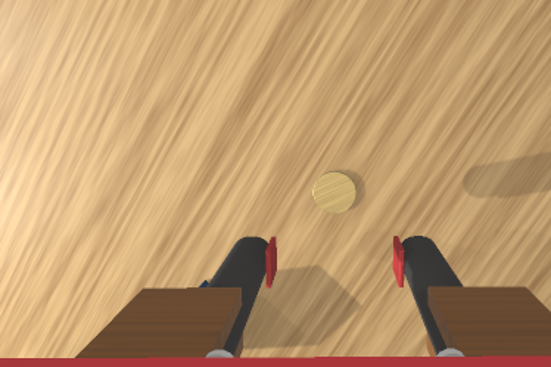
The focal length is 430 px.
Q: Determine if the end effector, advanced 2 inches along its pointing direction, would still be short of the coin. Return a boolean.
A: false
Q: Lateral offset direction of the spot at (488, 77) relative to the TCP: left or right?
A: right
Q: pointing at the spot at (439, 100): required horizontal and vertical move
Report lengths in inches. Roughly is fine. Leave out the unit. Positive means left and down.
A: (-2, -2)
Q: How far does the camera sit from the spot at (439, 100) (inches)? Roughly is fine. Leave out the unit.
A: 7
